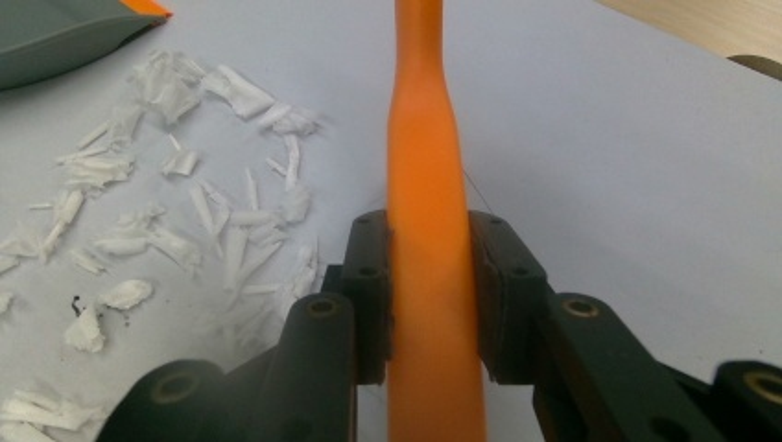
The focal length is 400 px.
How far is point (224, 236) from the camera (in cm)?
18.2
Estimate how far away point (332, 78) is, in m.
0.22
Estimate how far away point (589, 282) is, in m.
0.17
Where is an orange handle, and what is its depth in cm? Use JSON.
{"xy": [436, 389], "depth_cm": 7.7}
